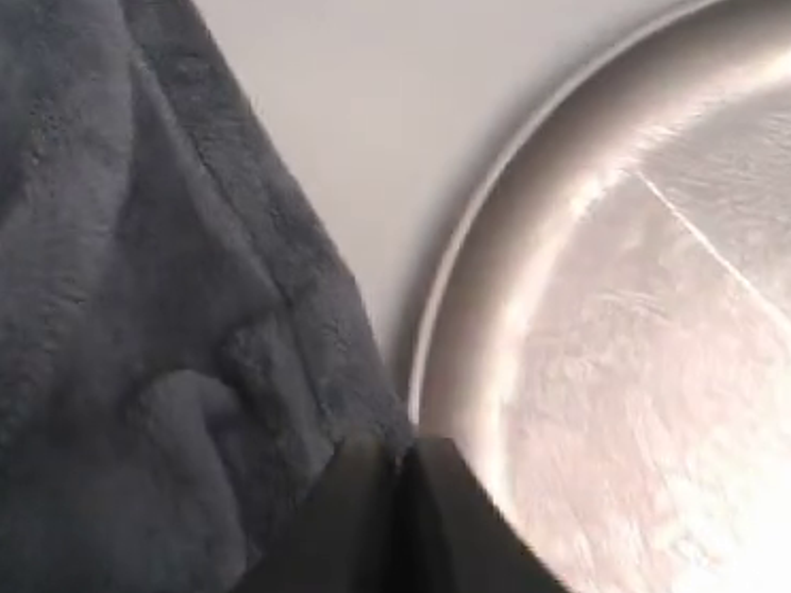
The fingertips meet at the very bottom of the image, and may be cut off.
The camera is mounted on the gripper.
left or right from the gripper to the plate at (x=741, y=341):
Right.
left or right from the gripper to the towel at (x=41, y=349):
Left.
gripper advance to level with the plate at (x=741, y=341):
144 mm.
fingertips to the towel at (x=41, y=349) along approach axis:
85 mm.
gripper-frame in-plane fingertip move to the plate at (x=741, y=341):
92 mm right, 36 mm down.
